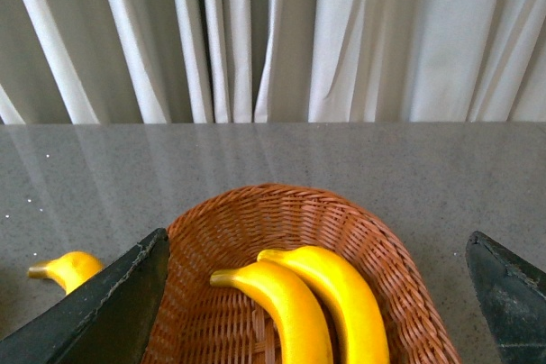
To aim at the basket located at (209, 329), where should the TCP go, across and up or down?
0.078 m to the left, then 0.219 m down.
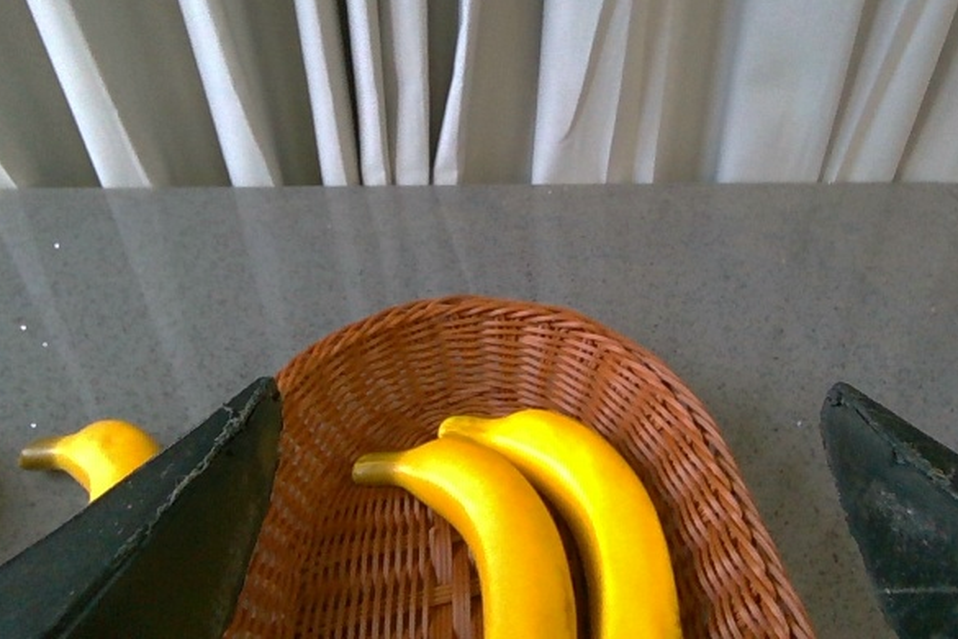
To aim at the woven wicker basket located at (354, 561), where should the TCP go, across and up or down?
0.078 m to the left, then 0.218 m down.
